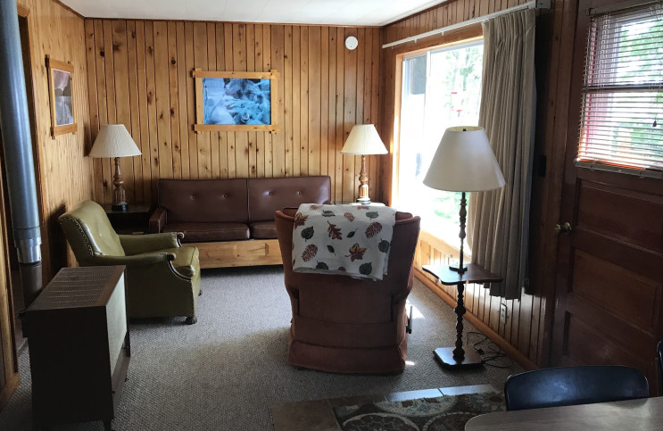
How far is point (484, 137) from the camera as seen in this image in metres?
3.08

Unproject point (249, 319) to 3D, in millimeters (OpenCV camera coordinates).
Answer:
(-593, 754, 4162)

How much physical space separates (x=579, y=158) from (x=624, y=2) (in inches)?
29.6

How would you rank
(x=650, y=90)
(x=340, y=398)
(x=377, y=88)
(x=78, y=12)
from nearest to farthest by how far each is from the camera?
(x=650, y=90) → (x=340, y=398) → (x=78, y=12) → (x=377, y=88)

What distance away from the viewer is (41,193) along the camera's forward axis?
3.83 metres

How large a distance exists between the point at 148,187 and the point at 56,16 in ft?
5.91

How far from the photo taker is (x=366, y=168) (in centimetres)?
609

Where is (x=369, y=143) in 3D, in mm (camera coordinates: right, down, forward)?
(367, -693, 5531)

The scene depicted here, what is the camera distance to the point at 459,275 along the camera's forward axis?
11.1 feet

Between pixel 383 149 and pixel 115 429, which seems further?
pixel 383 149

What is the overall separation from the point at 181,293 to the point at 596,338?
8.50 ft

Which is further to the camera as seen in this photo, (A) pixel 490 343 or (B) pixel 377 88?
(B) pixel 377 88

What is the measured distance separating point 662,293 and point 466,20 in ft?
8.03

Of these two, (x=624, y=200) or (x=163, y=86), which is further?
(x=163, y=86)

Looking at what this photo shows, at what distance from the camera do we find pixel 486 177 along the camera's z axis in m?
3.03

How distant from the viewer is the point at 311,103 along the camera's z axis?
587 cm

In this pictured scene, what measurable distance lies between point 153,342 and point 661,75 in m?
3.19

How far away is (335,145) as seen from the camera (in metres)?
6.01

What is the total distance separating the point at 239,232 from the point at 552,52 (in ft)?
9.96

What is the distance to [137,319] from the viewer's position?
414 centimetres

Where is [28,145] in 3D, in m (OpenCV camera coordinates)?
(-1.45, -0.33, 2.73)

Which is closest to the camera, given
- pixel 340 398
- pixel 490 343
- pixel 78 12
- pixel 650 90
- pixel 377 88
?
pixel 650 90

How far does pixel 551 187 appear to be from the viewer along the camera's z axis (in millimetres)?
3195
